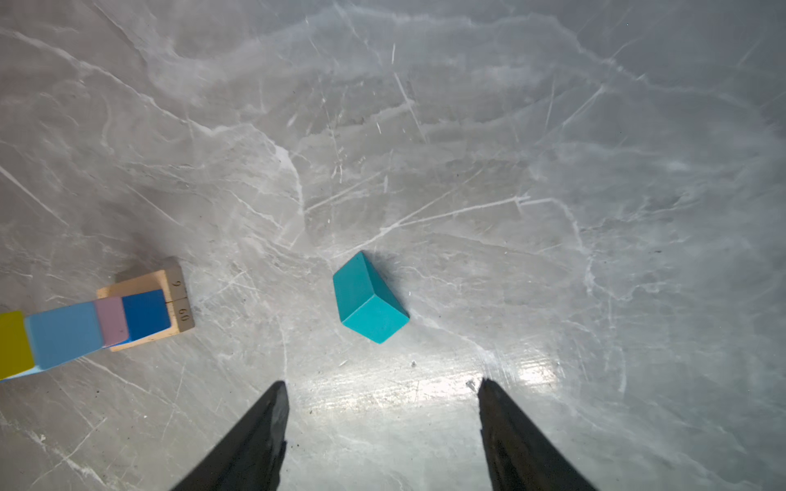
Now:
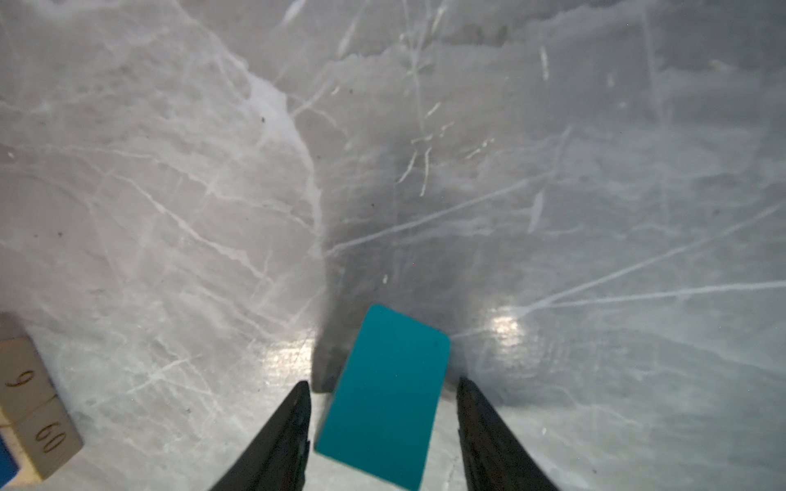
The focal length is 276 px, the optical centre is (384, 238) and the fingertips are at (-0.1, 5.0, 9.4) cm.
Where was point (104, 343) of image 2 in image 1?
[211, 266]
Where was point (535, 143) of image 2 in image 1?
[380, 157]
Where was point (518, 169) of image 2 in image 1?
[375, 167]
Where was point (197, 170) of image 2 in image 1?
[255, 183]
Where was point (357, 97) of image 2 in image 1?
[313, 148]
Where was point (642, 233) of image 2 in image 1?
[430, 188]
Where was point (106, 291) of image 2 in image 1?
[215, 240]
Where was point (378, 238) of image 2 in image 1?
[325, 203]
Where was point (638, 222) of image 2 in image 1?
[427, 183]
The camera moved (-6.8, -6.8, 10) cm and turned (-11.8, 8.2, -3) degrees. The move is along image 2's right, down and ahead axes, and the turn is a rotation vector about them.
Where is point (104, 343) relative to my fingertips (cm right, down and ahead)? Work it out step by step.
Same point in image 1: (211, 266)
Lens distortion: small
Corrected for the turn = (211, 266) rotated by (11.8, -8.2, 3) degrees = (149, 198)
Parallax in y = 198 − 343 = -145 px
Pixels from centre = 198 − 238 = -40 px
Depth = (focal length × move down − pixels from centre × move ahead) ÷ parallax = (276 × (-6.8) − (-40) × 10) ÷ (-145) = (-1876.8 − (-400)) ÷ (-145) = -1476.8 ÷ (-145) = 10.2 cm
Right of the camera ≈ -10.4 cm
Down from the camera ≈ 3.6 cm
Offset = (right, down, depth) − fingertips = (-10.4, 3.6, 10.2) − (-0.1, 5.0, 9.4) = (-10.3, -1.4, 0.8) cm
Between the fingers? no
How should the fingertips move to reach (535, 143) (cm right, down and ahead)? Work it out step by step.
Same point in image 1: (380, 157)
Lens distortion: small
Corrected for the turn = (380, 157) rotated by (11.8, -8.2, 3) degrees = (344, 88)
Parallax in x = 344 − 535 = -191 px
Pixels from centre = 344 − 384 = -40 px
Depth = (focal length × move right − pixels from centre × move ahead) ÷ parallax = (276 × (-6.8) − (-40) × 10) ÷ (-191) = (-1876.8 − (-400)) ÷ (-191) = -1476.8 ÷ (-191) = 7.7 cm
Right of the camera ≈ 4.2 cm
Down from the camera ≈ -2.5 cm
Offset = (right, down, depth) − fingertips = (4.2, -2.5, 7.7) − (-0.1, 5.0, 9.4) = (4.3, -7.5, -1.7) cm
Between the fingers? no
